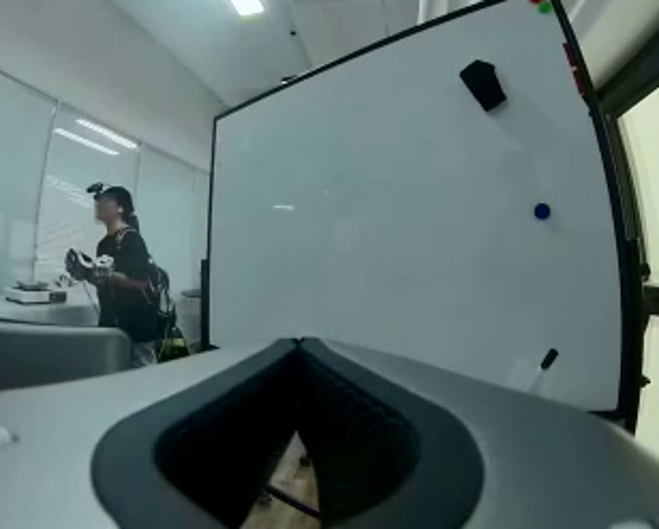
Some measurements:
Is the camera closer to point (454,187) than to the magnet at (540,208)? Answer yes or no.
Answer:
No
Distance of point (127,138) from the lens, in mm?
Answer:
The depth is 2804 millimeters.
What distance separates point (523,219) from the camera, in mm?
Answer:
Roughly 602 millimeters from the viewpoint.
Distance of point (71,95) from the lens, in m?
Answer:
It's roughly 2.012 meters from the lens.
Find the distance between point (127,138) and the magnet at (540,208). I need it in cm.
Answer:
Straight line: 356.3 centimeters.
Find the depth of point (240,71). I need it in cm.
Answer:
It's 324.5 centimeters away.
